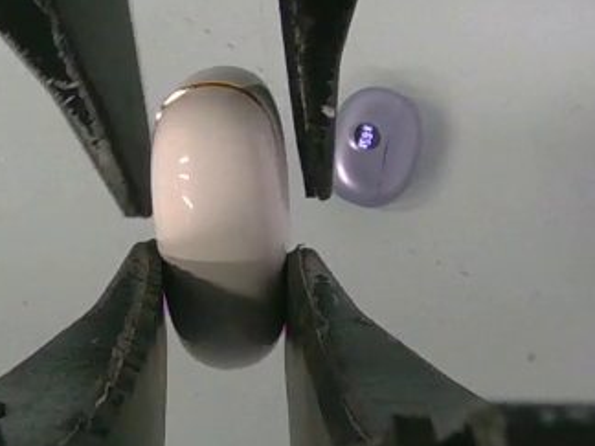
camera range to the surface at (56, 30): 12.3 cm
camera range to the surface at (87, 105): 13.6 cm
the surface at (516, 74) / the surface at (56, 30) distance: 38.0 cm
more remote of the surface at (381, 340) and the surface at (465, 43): The surface at (465, 43)
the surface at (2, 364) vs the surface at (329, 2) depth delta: 25.3 cm
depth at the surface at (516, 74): 46.1 cm
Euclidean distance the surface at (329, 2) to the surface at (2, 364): 31.1 cm
